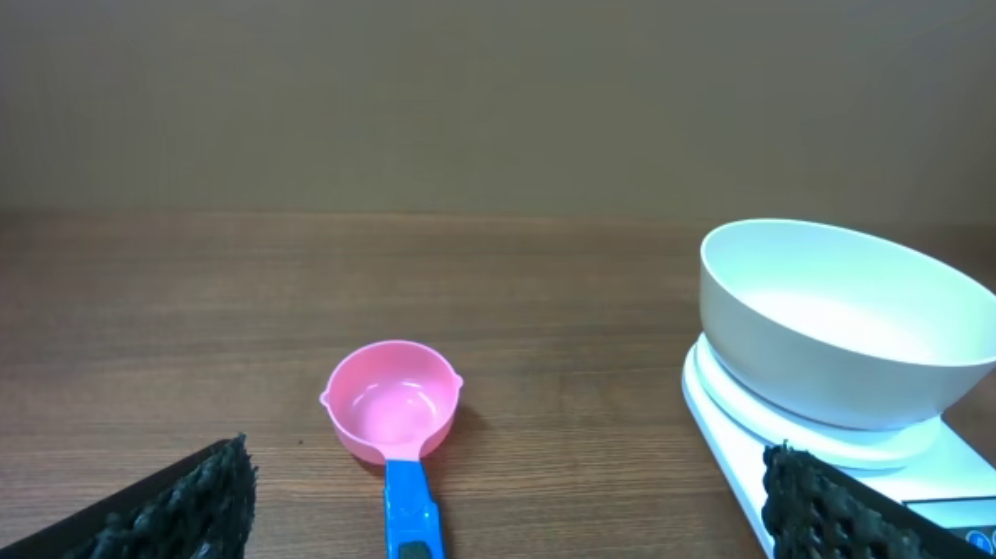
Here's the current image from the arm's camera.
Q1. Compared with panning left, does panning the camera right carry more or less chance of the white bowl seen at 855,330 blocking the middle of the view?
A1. More.

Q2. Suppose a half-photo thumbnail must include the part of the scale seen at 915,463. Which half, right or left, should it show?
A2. Right.

